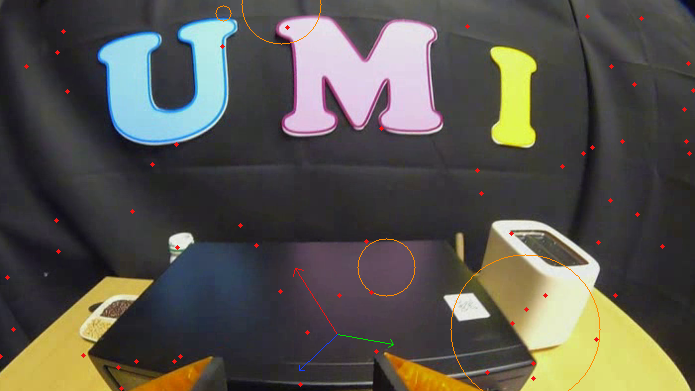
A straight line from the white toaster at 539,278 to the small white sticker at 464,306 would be 8 inches long.
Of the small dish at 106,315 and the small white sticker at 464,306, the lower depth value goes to the small white sticker.
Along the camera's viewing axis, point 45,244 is 22 inches out.
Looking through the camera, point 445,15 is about 25 inches away.
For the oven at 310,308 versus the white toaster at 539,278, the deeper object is the white toaster.
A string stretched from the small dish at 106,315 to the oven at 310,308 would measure 18 inches.
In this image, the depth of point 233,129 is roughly 25 inches.
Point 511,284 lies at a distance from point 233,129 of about 24 inches.
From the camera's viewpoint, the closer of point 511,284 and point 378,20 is point 511,284.
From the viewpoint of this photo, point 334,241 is 29 inches away.
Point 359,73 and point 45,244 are 36 inches apart.
